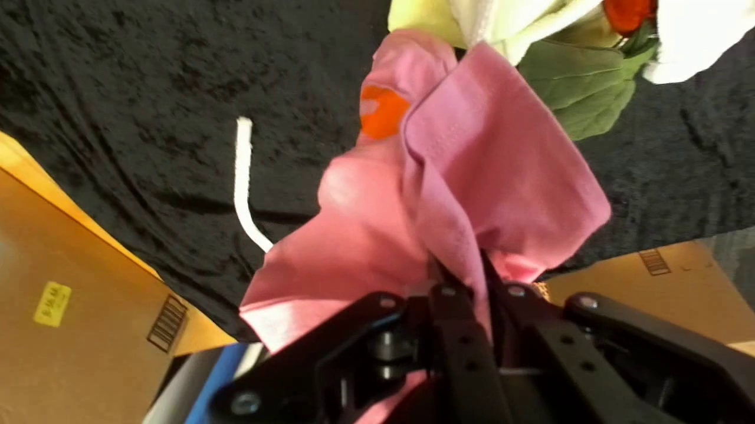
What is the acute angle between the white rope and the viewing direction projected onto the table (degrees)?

2

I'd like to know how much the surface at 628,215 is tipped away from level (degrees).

0

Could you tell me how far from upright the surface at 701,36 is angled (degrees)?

72

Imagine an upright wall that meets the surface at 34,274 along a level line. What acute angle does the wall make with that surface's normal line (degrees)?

90

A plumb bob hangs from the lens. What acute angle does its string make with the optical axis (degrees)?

40

